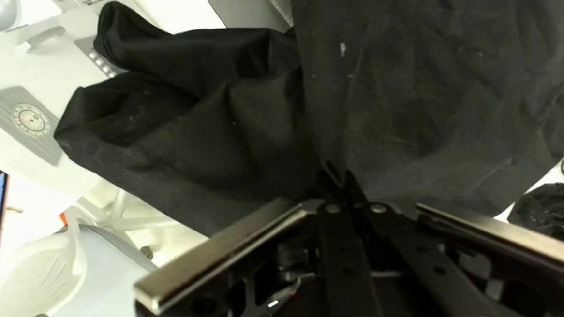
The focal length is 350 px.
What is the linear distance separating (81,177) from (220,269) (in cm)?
53.2

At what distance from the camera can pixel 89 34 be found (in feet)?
2.50

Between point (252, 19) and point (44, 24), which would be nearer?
point (252, 19)

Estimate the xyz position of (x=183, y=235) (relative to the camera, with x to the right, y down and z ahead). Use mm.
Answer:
(-457, 356, 1632)

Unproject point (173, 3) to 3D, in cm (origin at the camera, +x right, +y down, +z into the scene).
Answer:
(-35.0, -50.0, 113.9)

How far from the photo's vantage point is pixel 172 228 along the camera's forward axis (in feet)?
5.29

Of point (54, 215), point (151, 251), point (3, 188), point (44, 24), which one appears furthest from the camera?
point (151, 251)

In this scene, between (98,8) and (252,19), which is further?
(98,8)

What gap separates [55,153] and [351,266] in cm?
55.9

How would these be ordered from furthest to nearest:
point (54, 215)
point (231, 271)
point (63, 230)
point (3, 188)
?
point (63, 230), point (54, 215), point (3, 188), point (231, 271)

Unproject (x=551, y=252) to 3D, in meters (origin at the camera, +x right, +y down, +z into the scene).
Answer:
(0.073, 0.025, 0.097)

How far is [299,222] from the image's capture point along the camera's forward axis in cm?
12.2

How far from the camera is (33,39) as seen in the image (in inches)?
22.84

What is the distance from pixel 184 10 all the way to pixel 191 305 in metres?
1.23

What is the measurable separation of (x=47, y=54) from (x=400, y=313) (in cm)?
72.3

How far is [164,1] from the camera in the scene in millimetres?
1131

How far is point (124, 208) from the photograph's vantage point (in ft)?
4.92

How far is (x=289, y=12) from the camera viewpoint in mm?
312

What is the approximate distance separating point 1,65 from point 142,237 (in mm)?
1258

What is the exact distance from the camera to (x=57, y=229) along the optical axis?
1053mm

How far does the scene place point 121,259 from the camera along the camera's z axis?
109.8 centimetres

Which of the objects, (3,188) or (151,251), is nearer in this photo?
(3,188)
